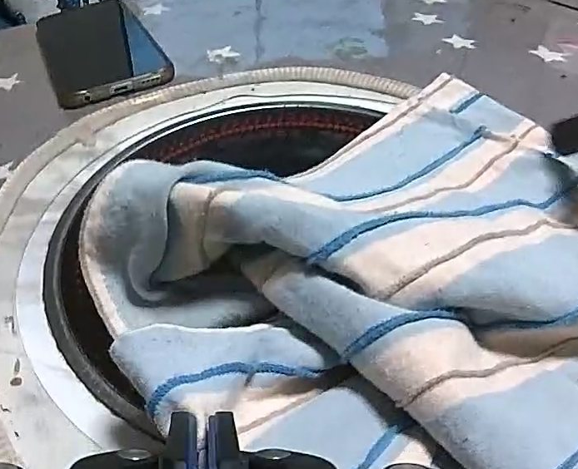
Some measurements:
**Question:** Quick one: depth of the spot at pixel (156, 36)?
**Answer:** 0.46 meters.

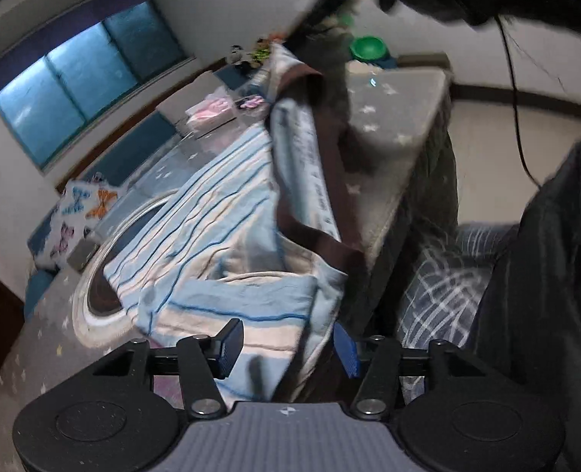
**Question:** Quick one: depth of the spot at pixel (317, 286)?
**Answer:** 0.19 meters.

